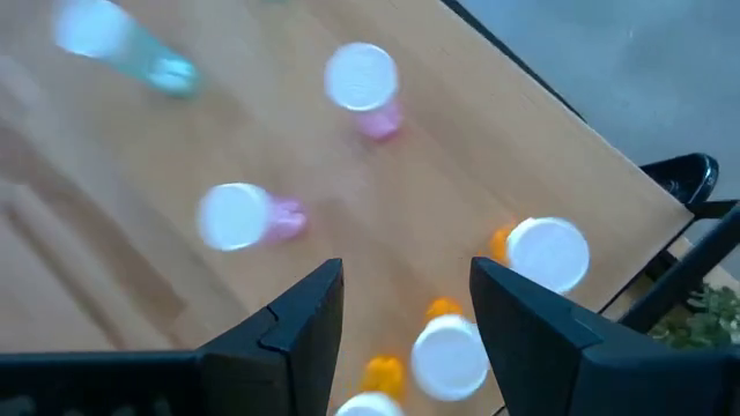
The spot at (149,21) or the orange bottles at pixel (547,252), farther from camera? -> The spot at (149,21).
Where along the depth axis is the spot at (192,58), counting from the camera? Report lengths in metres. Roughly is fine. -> 0.22 m.
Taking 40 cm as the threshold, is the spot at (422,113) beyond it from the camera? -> No.
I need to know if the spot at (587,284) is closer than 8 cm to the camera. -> No.
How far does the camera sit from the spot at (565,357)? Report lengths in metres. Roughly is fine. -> 0.06 m.
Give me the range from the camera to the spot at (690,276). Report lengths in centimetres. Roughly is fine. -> 15 cm.
